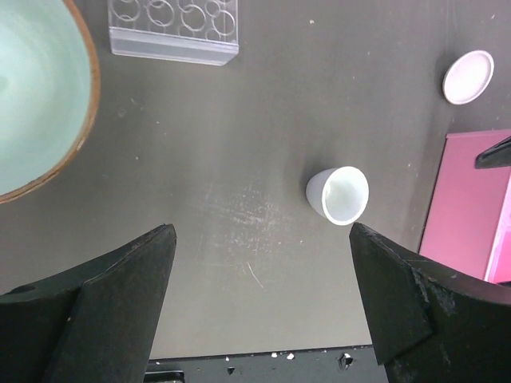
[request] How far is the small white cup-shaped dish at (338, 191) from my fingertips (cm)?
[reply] approx 14.1 cm
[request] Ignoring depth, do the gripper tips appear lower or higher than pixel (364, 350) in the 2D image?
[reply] The gripper tips are higher in the 2D image.
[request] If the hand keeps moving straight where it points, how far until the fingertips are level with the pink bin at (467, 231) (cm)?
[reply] Around 8.0 cm forward.
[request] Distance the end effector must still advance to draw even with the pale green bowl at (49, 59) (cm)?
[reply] 7.4 cm forward.
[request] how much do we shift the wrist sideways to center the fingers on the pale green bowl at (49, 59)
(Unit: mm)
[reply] About 112 mm left, I think.
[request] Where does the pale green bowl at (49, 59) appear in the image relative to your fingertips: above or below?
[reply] The pale green bowl at (49, 59) appears above the fingertips in the image.
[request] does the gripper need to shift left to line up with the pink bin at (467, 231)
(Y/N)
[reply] N.
